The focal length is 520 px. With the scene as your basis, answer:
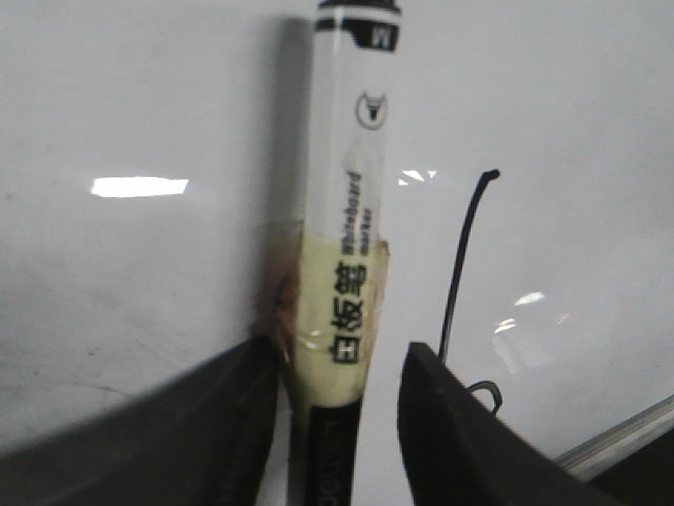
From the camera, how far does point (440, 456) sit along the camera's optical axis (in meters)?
0.10

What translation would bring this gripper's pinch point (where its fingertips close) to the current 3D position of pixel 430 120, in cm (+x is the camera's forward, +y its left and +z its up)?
(0.8, -2.2, 6.0)

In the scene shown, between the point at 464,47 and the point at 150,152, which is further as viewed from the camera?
the point at 464,47

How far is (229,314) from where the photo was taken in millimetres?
108

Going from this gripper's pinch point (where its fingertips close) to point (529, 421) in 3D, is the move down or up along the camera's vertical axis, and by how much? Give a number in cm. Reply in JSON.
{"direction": "down", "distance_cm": 3.7}

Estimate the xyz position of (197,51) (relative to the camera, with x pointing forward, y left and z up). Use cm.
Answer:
(8.5, 2.3, 2.9)

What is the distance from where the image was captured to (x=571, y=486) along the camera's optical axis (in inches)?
2.62

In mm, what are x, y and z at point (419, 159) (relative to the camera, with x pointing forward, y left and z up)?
(126, -20, 18)

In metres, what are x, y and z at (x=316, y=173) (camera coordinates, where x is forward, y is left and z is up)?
(0.089, 0.004, 0.010)

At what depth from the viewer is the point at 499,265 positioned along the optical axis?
16.0cm

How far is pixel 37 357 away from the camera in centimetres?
9.2

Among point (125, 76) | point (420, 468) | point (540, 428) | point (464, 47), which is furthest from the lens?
point (540, 428)

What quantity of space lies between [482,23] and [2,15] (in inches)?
3.82

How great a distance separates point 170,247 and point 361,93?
0.147ft

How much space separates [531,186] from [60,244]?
12.6cm

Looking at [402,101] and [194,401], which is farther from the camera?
[402,101]

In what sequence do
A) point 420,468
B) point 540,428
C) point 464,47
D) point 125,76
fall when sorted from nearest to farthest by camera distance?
point 125,76 → point 420,468 → point 464,47 → point 540,428

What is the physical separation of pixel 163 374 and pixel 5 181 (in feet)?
0.15

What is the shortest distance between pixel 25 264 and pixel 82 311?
14 millimetres

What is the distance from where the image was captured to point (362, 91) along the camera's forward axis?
84mm

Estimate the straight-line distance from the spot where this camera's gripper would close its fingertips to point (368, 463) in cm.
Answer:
5.0

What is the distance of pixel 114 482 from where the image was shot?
0.210 ft

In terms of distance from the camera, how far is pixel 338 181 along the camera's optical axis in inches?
3.44

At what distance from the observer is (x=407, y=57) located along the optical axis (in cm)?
11.3

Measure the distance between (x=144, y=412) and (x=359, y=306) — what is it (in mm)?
50

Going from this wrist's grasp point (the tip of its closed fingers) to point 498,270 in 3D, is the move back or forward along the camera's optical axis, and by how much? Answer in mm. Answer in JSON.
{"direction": "forward", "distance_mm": 44}
